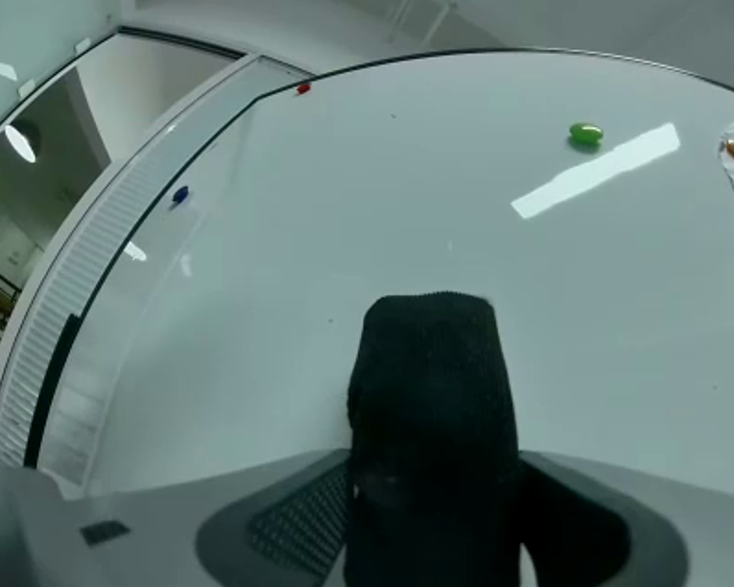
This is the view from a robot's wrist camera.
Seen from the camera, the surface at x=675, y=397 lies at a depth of 7.4 cm.
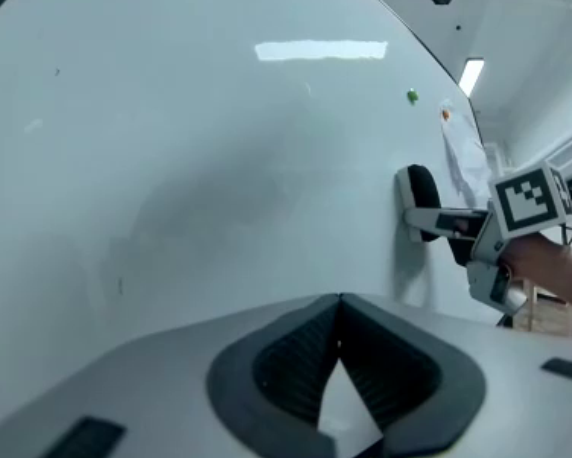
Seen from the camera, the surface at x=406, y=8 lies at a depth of 161.3 cm.
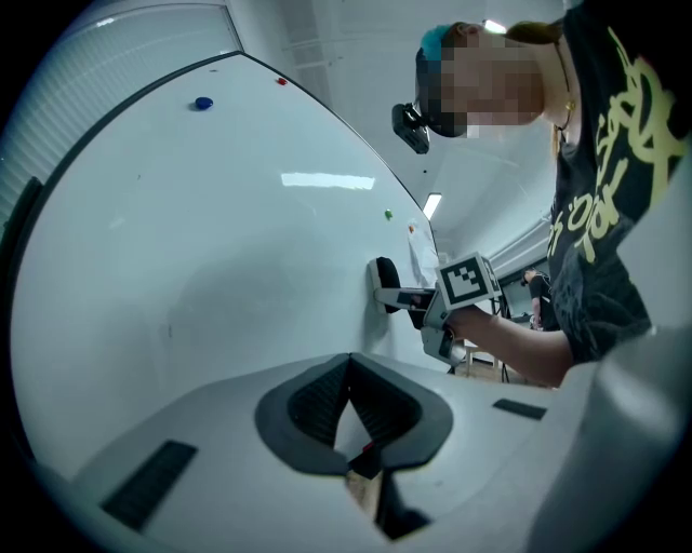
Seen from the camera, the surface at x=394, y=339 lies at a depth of 34.5 cm.
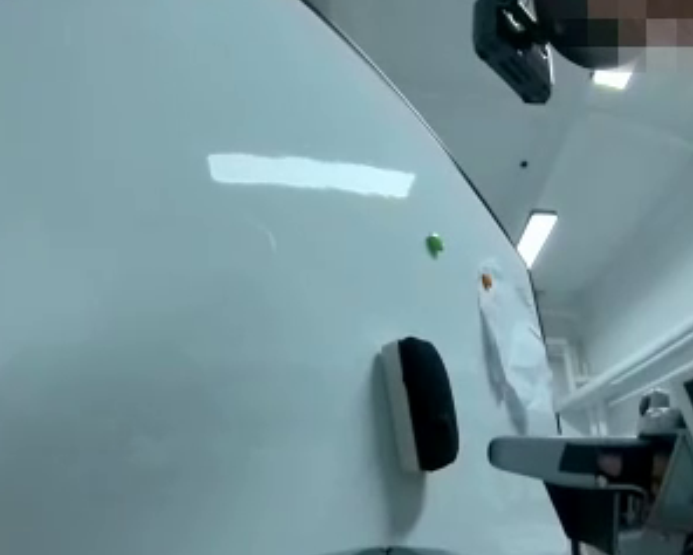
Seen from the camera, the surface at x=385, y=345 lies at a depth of 30.4 cm.
